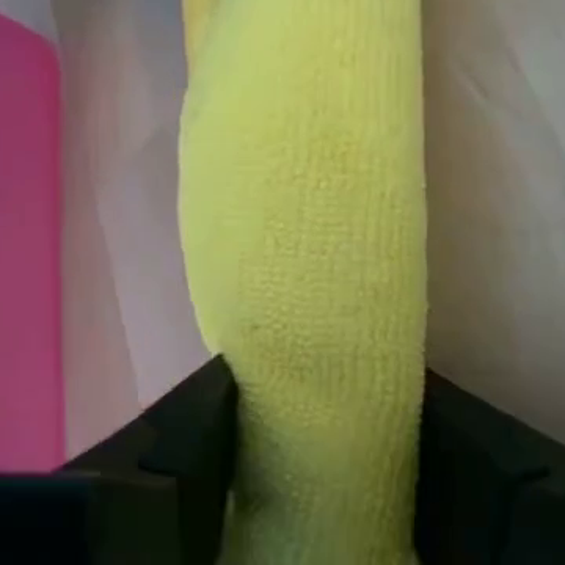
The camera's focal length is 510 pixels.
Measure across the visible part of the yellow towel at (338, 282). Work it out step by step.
Physical size ≈ 4.3 cm
Opposite edges: (190, 282), (424, 282)
Apparent size = 424 - 190 = 234 px
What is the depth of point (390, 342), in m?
0.08
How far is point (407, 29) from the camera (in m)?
0.09
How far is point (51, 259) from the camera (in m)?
0.20
